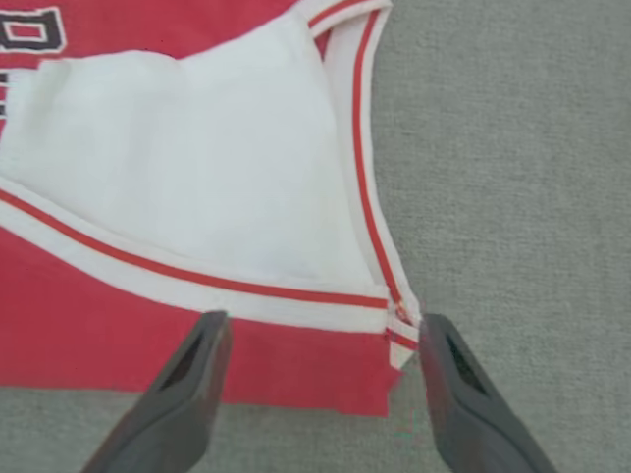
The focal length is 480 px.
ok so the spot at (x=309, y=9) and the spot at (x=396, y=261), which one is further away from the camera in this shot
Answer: The spot at (x=309, y=9)
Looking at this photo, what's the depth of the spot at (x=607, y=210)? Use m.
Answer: Approx. 0.197 m
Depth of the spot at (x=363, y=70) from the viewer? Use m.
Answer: Approx. 0.205 m
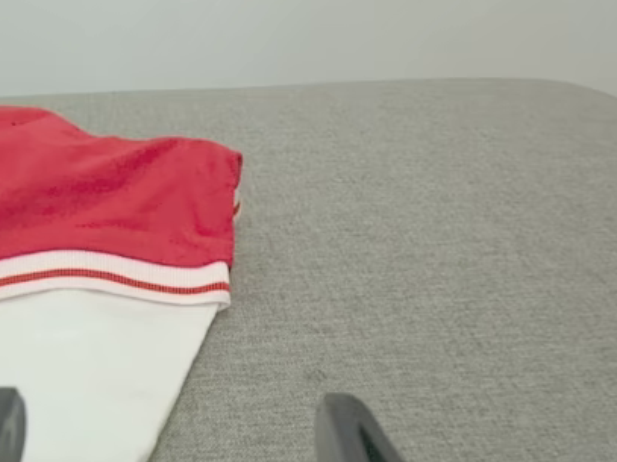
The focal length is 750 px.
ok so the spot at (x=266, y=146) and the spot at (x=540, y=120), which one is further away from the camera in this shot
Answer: The spot at (x=540, y=120)
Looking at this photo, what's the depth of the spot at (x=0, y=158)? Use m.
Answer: Approx. 0.244 m
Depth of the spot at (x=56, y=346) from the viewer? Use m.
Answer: Approx. 0.206 m
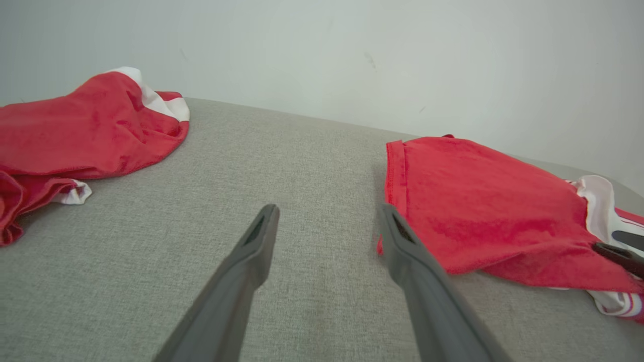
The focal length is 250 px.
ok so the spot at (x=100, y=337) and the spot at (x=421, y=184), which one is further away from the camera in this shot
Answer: The spot at (x=421, y=184)
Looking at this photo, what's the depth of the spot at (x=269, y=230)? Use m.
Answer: Approx. 0.090 m
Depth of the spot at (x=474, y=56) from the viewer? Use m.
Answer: Approx. 0.558 m
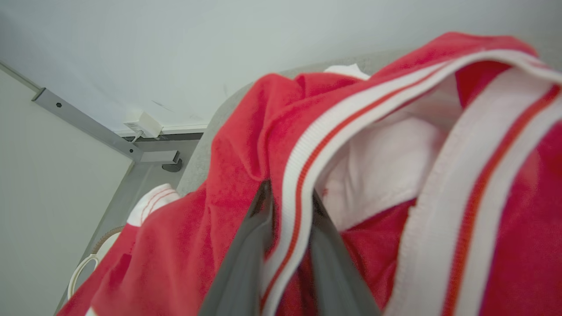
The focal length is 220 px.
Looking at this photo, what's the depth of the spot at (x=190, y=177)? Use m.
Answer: Approx. 0.197 m
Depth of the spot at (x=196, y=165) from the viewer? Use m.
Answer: Approx. 0.198 m
